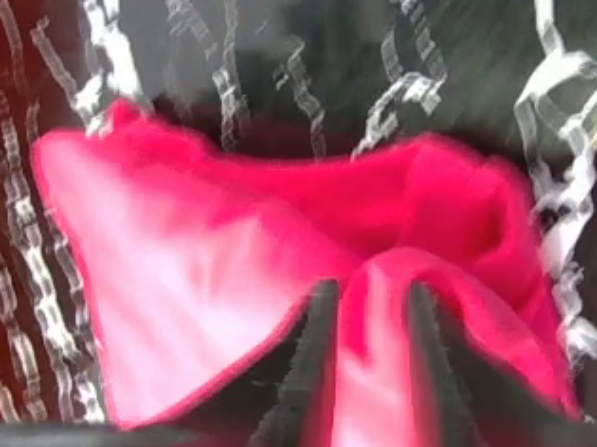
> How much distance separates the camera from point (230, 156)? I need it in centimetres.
28.1
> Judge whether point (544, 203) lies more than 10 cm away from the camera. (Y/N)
Y
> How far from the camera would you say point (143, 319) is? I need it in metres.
0.274
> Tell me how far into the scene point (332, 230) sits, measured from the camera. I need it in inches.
8.6
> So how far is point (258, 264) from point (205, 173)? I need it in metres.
0.056
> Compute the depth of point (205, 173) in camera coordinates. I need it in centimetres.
26.0
